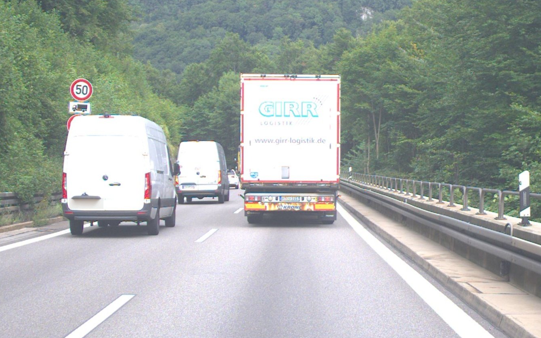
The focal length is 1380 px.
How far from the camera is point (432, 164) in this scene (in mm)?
74624

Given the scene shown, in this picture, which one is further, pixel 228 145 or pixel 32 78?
pixel 228 145

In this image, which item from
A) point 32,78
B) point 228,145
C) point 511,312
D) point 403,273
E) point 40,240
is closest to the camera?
point 511,312

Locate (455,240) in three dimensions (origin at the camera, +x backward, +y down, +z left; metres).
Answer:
(-24.88, 1.29, -3.36)

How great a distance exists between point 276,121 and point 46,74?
42.1 feet

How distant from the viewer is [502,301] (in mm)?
14702

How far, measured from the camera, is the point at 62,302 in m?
15.8

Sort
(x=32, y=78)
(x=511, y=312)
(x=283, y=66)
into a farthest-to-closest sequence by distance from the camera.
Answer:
1. (x=32, y=78)
2. (x=283, y=66)
3. (x=511, y=312)

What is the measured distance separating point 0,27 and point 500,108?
30.8 meters

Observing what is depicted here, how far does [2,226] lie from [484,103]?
32.2 metres

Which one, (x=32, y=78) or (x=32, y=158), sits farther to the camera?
(x=32, y=78)

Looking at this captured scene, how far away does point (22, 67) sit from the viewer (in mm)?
38432

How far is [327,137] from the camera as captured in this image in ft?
113

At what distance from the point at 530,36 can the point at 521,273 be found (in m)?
46.5

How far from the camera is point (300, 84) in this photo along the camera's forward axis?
34407mm

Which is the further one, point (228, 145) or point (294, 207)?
point (228, 145)

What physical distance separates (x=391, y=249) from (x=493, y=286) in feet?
32.1

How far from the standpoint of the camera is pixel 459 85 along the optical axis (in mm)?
65515

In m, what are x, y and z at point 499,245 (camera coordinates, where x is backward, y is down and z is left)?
(-18.33, 1.01, -3.06)

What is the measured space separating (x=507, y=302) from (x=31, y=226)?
19.8 meters

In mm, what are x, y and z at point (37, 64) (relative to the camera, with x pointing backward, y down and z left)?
(-44189, -3286, 7408)

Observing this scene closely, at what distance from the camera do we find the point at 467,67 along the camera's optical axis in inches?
2655

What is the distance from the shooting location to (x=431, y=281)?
1893 cm
